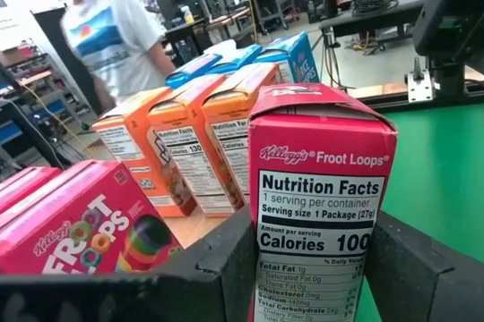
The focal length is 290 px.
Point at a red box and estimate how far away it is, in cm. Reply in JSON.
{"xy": [322, 141], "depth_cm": 7.8}
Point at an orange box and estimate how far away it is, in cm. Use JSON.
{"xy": [134, 146], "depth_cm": 26.3}
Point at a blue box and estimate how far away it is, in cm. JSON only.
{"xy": [289, 52], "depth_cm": 27.6}
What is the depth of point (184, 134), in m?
0.239
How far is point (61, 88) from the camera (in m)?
4.579
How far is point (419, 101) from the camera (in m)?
0.635
